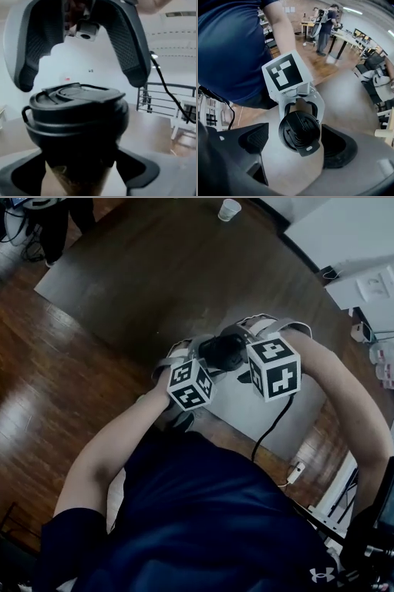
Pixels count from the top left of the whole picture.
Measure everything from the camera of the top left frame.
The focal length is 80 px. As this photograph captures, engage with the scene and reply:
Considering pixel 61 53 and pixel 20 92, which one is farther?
pixel 61 53

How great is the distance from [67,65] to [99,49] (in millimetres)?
1407

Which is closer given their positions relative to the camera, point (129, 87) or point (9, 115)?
point (9, 115)

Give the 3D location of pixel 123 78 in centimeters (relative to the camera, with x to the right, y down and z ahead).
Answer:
(124.3, -94.0, 407.3)

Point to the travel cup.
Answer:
(75, 188)

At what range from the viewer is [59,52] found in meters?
1.673

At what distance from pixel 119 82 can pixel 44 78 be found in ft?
10.428

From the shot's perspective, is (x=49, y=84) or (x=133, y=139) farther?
(x=49, y=84)

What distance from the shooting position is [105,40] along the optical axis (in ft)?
9.397

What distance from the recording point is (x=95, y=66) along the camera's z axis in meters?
2.609

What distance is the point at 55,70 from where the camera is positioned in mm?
1657

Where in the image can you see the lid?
[79,113]

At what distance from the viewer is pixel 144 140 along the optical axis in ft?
0.861

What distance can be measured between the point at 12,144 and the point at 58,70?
1854 millimetres

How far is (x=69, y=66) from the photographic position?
1925mm

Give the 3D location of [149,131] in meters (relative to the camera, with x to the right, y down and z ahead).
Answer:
(0.225, 0.133, 0.320)

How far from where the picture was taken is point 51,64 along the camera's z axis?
1417mm

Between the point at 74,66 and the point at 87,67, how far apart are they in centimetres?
47.5

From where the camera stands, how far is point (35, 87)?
1220mm
